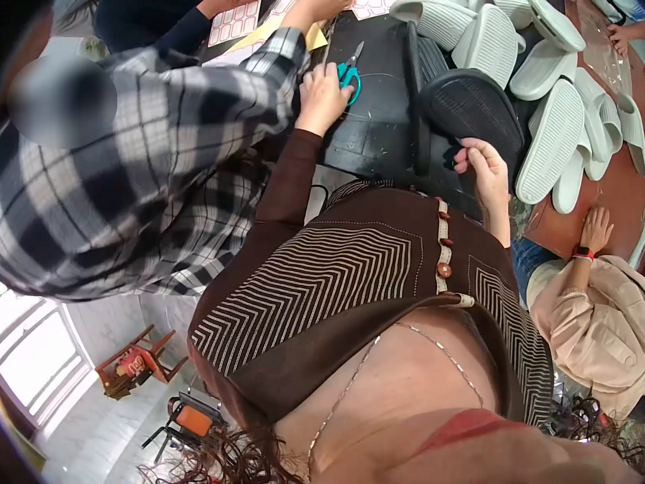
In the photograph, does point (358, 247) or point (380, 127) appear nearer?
point (358, 247)

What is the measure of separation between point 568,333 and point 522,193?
1.098 ft

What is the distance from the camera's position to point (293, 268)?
197mm

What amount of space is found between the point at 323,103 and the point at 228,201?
22.6cm

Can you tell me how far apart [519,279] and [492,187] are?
0.571 m

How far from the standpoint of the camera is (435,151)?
1.397ft

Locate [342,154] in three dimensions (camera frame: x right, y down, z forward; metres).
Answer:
(0.036, -0.171, 0.464)

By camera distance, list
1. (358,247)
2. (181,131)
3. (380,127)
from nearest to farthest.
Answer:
(181,131), (358,247), (380,127)

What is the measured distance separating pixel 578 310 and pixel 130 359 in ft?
10.287

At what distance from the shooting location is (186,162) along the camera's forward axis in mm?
176

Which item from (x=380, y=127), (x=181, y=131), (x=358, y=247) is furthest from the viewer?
(x=380, y=127)

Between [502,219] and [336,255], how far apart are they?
28.7cm

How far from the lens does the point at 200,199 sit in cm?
35.2

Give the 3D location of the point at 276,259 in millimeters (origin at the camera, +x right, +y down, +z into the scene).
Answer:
(-39, 15, 207)

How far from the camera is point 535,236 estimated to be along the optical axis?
16.68 inches

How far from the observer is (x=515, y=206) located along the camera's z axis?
1.362ft

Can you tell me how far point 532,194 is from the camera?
372 mm

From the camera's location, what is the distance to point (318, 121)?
1.136 ft

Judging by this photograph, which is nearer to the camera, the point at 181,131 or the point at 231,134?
the point at 181,131

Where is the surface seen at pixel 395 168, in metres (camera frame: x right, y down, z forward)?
(0.140, -0.144, 0.453)

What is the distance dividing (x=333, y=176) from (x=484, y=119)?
1055mm

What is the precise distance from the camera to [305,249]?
0.702ft
